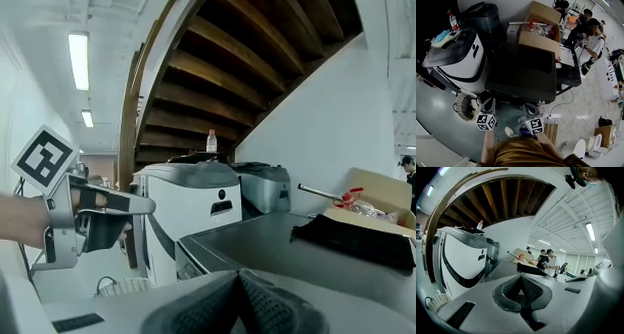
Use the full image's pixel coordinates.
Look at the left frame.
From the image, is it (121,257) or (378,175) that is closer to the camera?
(378,175)

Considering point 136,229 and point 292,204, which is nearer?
point 136,229

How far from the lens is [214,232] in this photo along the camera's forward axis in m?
0.45

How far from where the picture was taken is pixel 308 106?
4.375ft

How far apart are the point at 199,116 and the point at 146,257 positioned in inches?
54.22

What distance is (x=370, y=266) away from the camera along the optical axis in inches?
6.52

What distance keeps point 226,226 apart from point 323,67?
1771 millimetres

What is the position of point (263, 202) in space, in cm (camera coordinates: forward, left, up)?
(114.3, -43.3, -27.6)

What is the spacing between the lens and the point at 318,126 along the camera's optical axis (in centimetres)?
126.1

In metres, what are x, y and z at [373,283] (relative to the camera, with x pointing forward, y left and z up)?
(0.122, -0.281, -0.195)

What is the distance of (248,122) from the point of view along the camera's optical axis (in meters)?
1.79

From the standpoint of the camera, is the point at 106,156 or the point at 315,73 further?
the point at 106,156

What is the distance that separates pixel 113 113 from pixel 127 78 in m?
2.95

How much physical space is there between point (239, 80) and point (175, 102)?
0.63m

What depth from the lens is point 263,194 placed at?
3.755 feet

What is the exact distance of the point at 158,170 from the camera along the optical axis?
2.612 ft

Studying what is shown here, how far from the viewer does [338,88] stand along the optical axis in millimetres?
1094

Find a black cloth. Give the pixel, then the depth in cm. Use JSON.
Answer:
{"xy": [358, 240], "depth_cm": 26.8}
